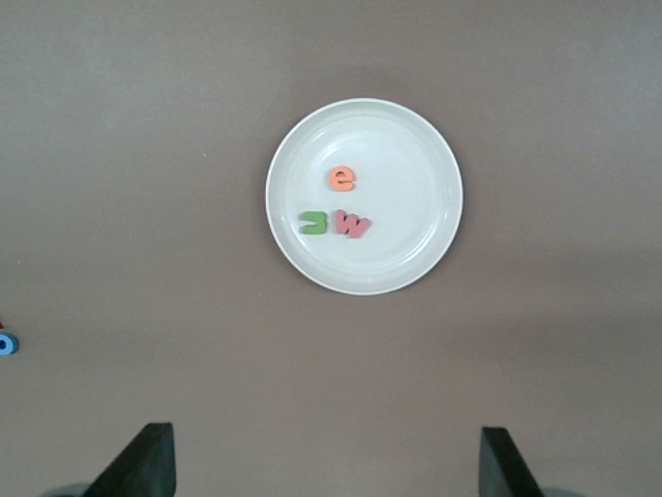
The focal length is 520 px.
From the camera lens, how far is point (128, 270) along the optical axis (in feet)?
1.91

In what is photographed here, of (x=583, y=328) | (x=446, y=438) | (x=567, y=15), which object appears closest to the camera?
(x=567, y=15)

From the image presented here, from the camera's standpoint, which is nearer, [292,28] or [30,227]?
[292,28]

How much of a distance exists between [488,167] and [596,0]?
19.2 centimetres

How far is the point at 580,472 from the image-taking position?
587mm

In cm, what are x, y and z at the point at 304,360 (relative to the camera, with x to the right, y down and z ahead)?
(-2.9, 12.6, 58.8)

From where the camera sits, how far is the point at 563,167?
52.5 centimetres

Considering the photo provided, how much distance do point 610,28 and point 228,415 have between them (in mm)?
582

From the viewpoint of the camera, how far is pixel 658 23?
49.1 cm

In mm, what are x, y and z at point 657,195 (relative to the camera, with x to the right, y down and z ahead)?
(344, -56, 522)

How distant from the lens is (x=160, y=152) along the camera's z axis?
1.821 ft

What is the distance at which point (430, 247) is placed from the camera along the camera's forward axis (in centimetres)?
53.7

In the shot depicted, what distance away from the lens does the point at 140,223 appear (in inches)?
22.50

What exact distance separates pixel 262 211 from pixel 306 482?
0.33m

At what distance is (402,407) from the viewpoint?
0.59 meters

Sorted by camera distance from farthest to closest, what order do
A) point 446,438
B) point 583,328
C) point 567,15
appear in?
1. point 446,438
2. point 583,328
3. point 567,15

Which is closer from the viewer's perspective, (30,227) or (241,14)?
(241,14)

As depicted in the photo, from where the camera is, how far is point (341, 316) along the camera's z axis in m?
0.57

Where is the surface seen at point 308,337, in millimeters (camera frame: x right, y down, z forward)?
(-24, 99, 582)

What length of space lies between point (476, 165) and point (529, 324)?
18.5cm

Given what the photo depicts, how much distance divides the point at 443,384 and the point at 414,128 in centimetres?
28.5

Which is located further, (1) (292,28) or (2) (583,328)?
(2) (583,328)

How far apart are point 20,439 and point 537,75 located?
71.2 centimetres
